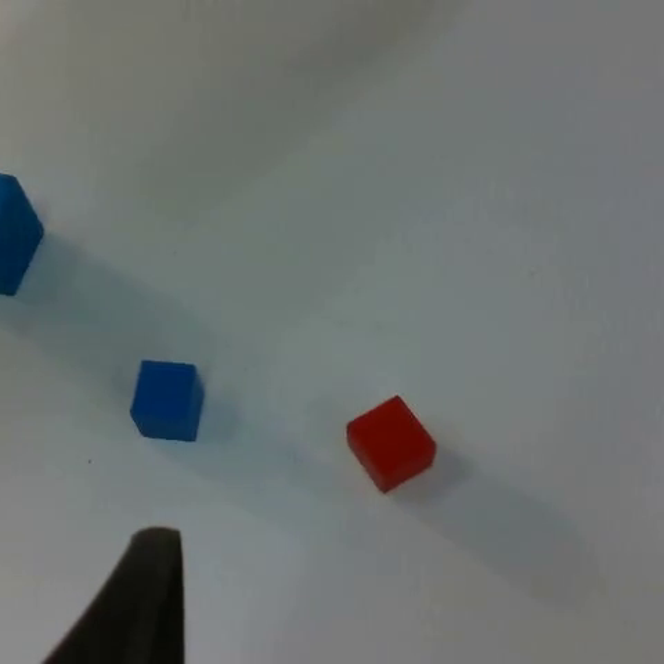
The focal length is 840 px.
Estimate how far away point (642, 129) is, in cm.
47.6
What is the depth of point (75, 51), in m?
0.560
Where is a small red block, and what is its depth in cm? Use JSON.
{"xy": [394, 448], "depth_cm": 37.3}
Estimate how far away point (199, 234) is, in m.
0.477
